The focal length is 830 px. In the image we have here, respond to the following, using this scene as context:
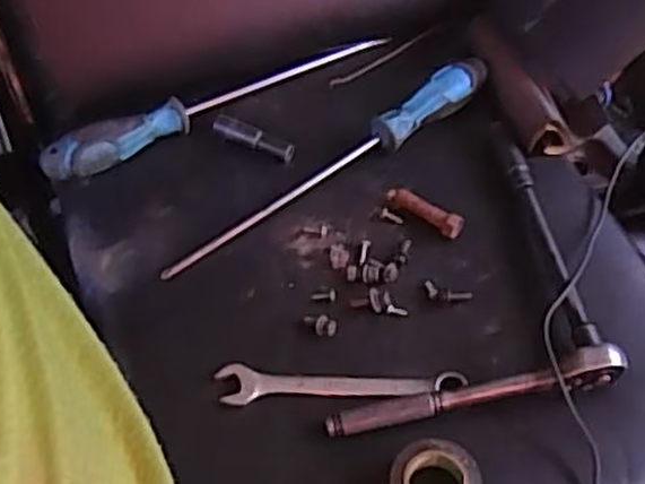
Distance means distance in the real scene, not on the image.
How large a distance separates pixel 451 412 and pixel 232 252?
0.627ft

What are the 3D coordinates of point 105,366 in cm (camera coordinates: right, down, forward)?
(-5.9, 3.4, 22.8)

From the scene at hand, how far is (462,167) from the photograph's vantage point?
2.065 feet

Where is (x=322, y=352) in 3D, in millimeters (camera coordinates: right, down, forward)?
(0, 74, 558)

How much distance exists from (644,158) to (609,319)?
0.609 feet

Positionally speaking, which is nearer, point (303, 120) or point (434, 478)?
point (434, 478)

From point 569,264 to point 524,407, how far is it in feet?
0.37

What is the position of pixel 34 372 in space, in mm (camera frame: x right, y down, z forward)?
(-65, 30, 190)

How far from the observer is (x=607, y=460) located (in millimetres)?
520

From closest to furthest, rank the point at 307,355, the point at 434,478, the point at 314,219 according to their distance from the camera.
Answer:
1. the point at 434,478
2. the point at 307,355
3. the point at 314,219

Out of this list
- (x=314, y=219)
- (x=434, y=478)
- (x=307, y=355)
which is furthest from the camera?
(x=314, y=219)

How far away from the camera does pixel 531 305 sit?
0.57m

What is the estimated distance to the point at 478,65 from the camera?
0.65 metres

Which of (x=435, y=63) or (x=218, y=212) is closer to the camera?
(x=218, y=212)

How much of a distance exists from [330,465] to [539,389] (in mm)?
141

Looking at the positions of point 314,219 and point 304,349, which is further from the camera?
point 314,219

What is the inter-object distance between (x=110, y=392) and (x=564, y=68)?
50.0 cm

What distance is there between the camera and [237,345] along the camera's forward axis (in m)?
0.56

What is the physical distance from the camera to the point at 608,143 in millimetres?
708

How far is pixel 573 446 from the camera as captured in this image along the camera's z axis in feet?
1.69

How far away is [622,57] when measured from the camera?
23.81 inches

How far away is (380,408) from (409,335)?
0.06 m

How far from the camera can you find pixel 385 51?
69.1 cm
